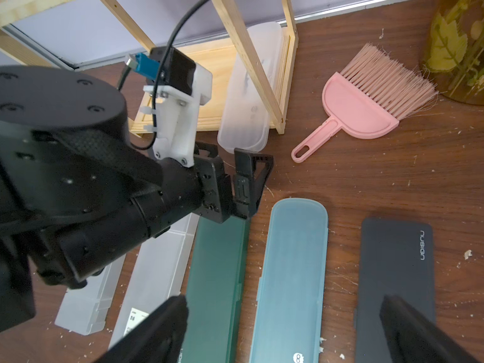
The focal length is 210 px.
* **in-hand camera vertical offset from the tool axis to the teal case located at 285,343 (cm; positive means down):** 15.7
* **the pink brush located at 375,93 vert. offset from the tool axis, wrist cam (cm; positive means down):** -6.7
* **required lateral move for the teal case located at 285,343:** right
